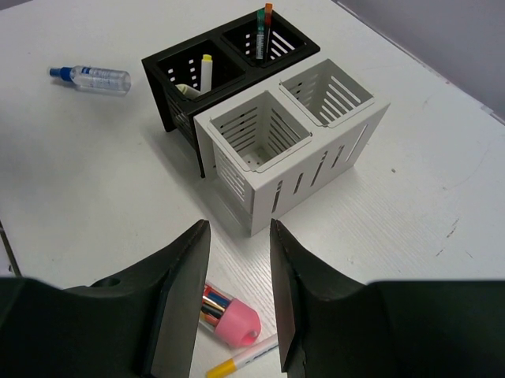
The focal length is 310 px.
find the forward offset of the white organiser at (278, 141) from the fingertips along the approach axis
In millimeters, please. 210
Please say distance from gripper finger tip until the pen at (269, 344). In millimeters, please. 240
Distance the end effector must still advance to draw level with the black organiser at (230, 42)? In millimeters, please. 297
The black organiser at (230, 42) on the left side of the tool? yes
Which way should I jog the tool to line it up with the white organiser at (278, 141), left or right? right
